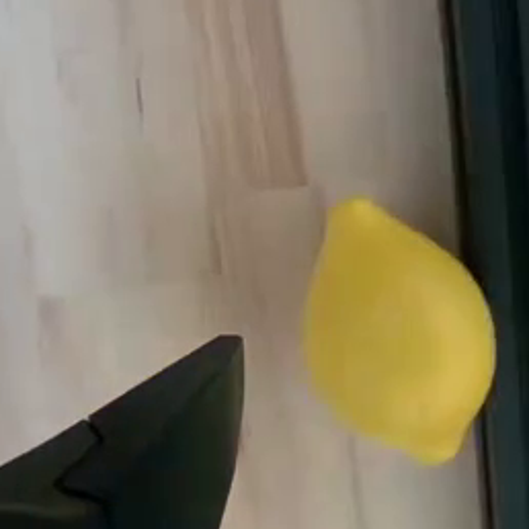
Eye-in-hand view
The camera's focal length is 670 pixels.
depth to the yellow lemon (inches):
5.9
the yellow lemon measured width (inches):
1.8
